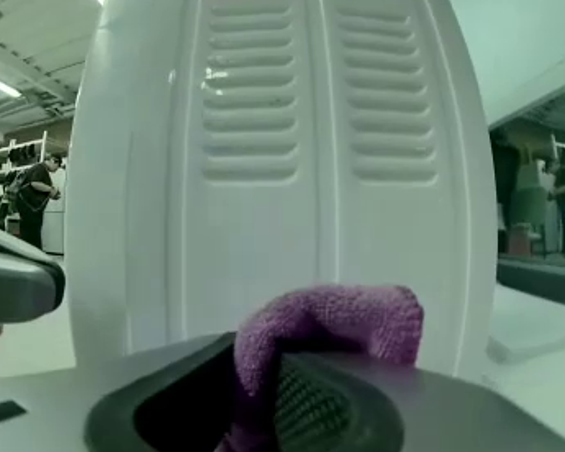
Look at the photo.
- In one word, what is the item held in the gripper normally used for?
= Cleaning
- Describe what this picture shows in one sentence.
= A gripper holds a purple cloth in front of a large white panel with slotted vents, with shelves and a person in the background on the left.
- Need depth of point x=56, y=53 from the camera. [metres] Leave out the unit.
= 2.030
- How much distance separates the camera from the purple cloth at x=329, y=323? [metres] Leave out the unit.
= 0.085
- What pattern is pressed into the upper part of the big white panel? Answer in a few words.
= Two columns of horizontal slats
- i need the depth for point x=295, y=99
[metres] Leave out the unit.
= 0.127
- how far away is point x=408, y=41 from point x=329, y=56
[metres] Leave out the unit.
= 0.057
